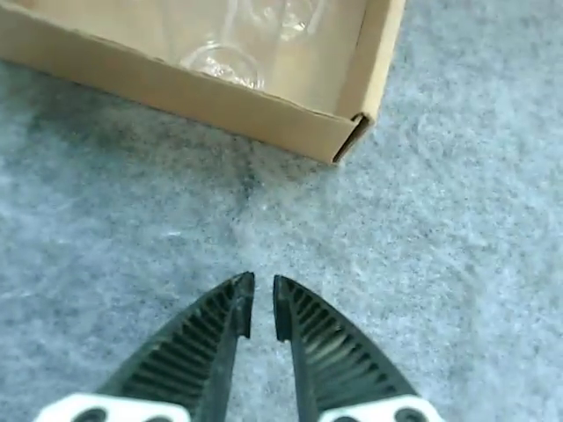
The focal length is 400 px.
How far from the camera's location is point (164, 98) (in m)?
0.15

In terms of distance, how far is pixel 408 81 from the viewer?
0.620ft

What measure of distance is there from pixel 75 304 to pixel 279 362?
0.07 metres

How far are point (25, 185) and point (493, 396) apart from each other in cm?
19.2

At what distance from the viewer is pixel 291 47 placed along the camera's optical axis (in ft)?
0.59

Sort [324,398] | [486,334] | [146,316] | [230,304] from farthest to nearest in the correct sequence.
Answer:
[486,334] → [146,316] → [230,304] → [324,398]

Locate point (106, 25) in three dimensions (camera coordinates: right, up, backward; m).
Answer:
(-0.077, 0.078, -0.166)

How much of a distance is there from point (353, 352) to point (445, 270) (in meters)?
0.09

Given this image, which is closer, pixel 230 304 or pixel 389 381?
pixel 389 381

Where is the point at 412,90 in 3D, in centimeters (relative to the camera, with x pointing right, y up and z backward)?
(5.7, 5.7, -18.8)

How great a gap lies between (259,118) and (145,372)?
95mm

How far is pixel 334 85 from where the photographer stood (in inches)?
7.08

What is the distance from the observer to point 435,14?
0.20m

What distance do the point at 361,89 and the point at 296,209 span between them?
0.05m

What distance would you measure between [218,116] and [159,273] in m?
0.06

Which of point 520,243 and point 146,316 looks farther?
point 520,243

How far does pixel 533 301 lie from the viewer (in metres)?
0.17

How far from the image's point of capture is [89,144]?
15.2cm

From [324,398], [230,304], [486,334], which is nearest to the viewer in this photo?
[324,398]

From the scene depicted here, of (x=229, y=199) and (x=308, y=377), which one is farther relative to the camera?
(x=229, y=199)

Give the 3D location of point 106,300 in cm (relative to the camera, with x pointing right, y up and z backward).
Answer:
(-6.4, -3.1, -13.7)

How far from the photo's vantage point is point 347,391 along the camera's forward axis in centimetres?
8.1

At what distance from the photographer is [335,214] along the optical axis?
0.16m
